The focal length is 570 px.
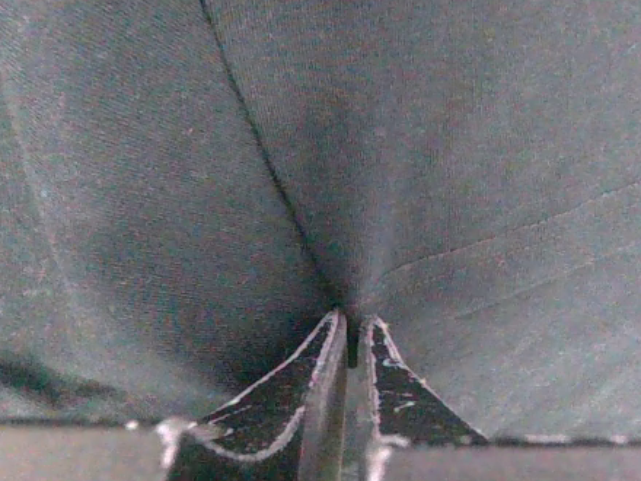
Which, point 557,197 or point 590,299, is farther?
point 590,299

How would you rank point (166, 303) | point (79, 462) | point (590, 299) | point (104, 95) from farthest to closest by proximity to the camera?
point (590, 299) > point (166, 303) > point (104, 95) > point (79, 462)

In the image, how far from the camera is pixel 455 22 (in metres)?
0.12

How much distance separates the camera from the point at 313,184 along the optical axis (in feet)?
0.43

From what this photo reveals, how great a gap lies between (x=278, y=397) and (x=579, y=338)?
0.12 metres

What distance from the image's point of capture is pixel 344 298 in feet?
0.48

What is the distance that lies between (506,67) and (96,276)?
0.10 m

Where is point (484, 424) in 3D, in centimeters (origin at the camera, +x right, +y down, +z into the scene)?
(5.5, 6.2, 18.5)

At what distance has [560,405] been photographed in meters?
0.19

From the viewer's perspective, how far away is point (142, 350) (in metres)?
0.14

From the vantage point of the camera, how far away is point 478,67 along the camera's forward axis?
12.4 centimetres

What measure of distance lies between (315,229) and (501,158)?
0.05m

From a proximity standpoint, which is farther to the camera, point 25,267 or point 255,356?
point 255,356

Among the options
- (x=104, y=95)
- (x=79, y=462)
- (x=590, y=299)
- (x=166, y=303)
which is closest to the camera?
(x=79, y=462)

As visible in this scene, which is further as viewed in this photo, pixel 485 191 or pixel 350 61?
pixel 485 191

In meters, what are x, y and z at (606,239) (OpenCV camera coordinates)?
(0.083, 0.000, 0.157)

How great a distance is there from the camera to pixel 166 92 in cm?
11.7

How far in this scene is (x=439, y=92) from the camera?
125mm

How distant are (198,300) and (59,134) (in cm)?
4.7

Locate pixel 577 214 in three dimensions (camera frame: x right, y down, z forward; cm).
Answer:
(7.1, -0.7, 15.0)

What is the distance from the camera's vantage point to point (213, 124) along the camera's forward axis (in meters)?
0.12

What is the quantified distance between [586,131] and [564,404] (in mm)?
102
